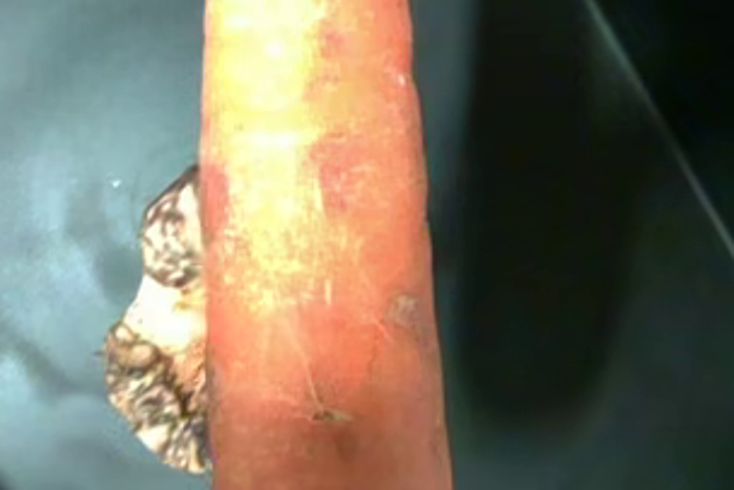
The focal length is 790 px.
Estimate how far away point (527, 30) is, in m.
0.15
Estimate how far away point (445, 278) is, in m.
0.16
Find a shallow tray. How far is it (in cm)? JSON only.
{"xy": [655, 327], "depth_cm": 16.1}
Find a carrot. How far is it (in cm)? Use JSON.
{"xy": [305, 276], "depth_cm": 7.7}
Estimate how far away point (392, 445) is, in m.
0.08
